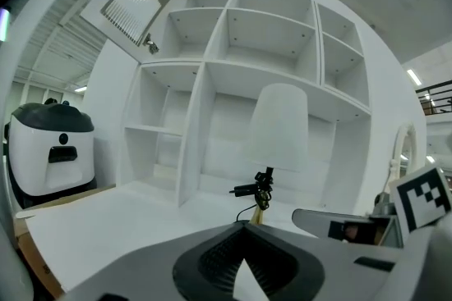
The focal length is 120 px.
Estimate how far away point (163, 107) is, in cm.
52.9
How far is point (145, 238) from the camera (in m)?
0.204
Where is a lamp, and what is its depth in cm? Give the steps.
Pixel: (279, 129)
Edge pixels: (244, 146), (305, 163)
Apparent size = sqrt((305 - 244)^2 + (163 - 146)^2) = 63 px
Physical size ≈ 12.1 cm
Distance from the camera = focal length * physical size / apparent size = 120 * 12.1 / 63 = 23.0 cm
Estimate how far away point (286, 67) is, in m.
0.545
